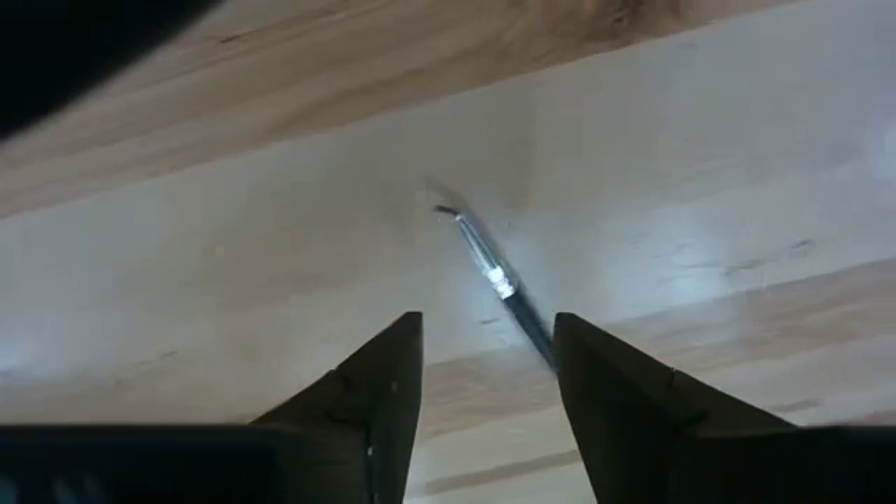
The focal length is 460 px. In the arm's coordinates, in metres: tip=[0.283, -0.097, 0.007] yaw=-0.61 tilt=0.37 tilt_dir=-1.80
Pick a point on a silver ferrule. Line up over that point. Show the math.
Silver ferrule: at (482, 259)
Spot straight below the gripper: (476, 275)
Gap right in the image ≈ 0.001 m
Gap up in the image ≈ 0.006 m
Image right, in the arm's axes = (cos(yaw), sin(yaw)) = (cos(-0.61), sin(-0.61)) = (0.820, -0.573)
Image up, in the arm's axes = (-sin(yaw), cos(yaw)) = (0.573, 0.820)
Move = gap right × image right + gap up × image up = 0.001 × (0.820, -0.573) + 0.006 × (0.573, 0.820) = (0.004, 0.004) m
Goal = tip + move = (0.283, -0.097) + (0.004, 0.004) = (0.287, -0.093) m
Length of the move = √(0.004² + 0.004²) = 0.006 m
Lined up before the move (within 0.02 m)? 0.006 < 0.02, so yes
